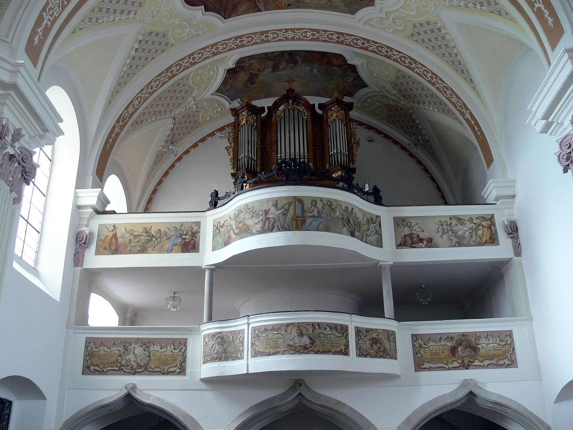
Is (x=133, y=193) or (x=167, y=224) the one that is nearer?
(x=167, y=224)

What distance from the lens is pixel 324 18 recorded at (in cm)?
1479

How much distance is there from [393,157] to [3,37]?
1053cm

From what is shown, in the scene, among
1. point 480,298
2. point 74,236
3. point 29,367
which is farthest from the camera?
point 480,298

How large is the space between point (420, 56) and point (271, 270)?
5942mm

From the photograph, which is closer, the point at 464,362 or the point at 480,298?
the point at 464,362

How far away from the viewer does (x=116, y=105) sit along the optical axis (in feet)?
47.3

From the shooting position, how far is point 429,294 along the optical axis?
14.9 metres

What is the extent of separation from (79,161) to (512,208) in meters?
9.30

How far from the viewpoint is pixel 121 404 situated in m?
12.3

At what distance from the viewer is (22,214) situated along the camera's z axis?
39.9 ft

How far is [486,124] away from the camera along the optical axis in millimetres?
14250

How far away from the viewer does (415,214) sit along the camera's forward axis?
13.8 m

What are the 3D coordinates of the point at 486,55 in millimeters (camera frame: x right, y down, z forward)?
(4226, -3364, 13500)

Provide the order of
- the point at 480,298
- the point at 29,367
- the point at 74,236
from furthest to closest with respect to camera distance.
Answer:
1. the point at 480,298
2. the point at 74,236
3. the point at 29,367

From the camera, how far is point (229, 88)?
16688mm

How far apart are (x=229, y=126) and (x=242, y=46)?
105 inches

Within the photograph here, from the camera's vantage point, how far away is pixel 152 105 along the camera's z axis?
15539 mm

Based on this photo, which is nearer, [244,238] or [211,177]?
[244,238]

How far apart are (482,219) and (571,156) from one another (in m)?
3.88

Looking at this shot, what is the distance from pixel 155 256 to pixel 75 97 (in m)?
3.69

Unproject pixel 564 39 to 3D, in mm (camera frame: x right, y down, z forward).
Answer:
(4440, -2799, 10227)

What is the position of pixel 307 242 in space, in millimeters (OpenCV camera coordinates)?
(402, 533, 12500)
